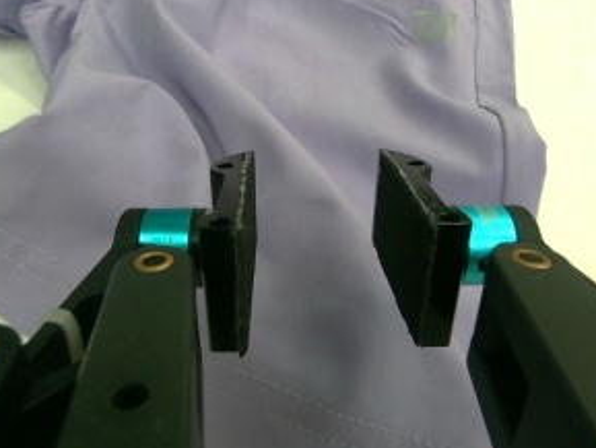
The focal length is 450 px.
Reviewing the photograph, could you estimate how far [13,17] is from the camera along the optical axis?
0.19 m

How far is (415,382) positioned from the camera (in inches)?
5.13

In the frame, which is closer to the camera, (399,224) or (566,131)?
(399,224)

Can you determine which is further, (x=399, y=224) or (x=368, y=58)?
(x=368, y=58)

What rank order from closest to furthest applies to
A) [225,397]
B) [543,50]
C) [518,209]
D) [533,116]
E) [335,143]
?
[518,209]
[225,397]
[335,143]
[533,116]
[543,50]

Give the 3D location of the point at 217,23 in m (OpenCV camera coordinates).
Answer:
(-0.037, -0.092, 0.201)

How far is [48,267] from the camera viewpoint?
5.19 inches

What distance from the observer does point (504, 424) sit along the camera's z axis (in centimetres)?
7.1

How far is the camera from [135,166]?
154 mm

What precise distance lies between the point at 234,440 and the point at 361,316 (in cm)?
5.1

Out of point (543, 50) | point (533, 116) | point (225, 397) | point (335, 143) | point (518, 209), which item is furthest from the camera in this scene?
point (543, 50)

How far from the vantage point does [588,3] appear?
0.26m

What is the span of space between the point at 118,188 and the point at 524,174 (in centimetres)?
15.4

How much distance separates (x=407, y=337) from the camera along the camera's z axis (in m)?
0.13

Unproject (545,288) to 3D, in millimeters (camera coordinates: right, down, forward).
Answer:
(37, 9, 68)

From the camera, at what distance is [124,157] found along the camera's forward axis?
0.15 metres

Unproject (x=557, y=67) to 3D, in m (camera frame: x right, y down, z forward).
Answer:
(0.128, -0.077, 0.223)

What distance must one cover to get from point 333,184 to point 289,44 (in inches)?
3.30

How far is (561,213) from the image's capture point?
6.90 inches

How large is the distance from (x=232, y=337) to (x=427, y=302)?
0.04 m

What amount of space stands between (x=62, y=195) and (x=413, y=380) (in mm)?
123

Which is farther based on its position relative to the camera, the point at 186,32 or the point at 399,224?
the point at 186,32
